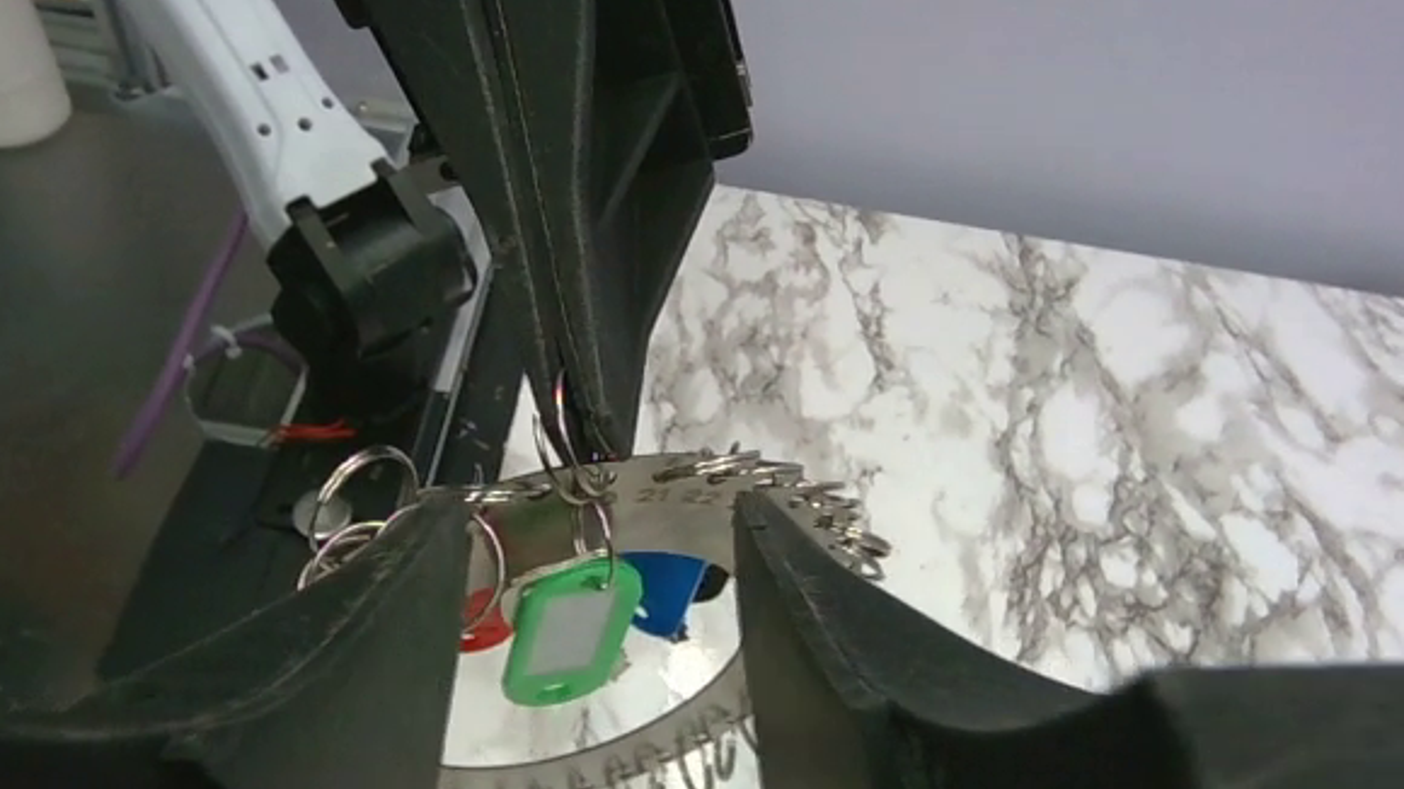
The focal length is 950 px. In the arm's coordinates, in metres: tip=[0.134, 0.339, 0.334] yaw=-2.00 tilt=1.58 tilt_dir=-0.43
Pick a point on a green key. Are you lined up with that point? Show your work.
Green key: at (577, 608)
Going straight down, the gripper lands at: (585, 572)
Offset right in the image: about 0.000 m
Offset up in the image: about -0.001 m
Image right, in the arm's axes = (cos(yaw), sin(yaw)) = (cos(-2.00), sin(-2.00)) = (-0.416, -0.909)
Image up, in the arm's axes = (-sin(yaw), cos(yaw)) = (0.909, -0.416)
Move = offset right * image right + offset up * image up = 0.000 * (-0.416, -0.909) + (-0.001) * (0.909, -0.416) = (-0.001, 0.000) m
New position = tip + move = (0.134, 0.339) + (-0.001, 0.000) = (0.133, 0.339) m
Length of the move = sqrt((-0.001)^2 + 0.000^2) = 0.001 m
Lined up (within 0.02 m)? 0.001 < 0.02, so yes
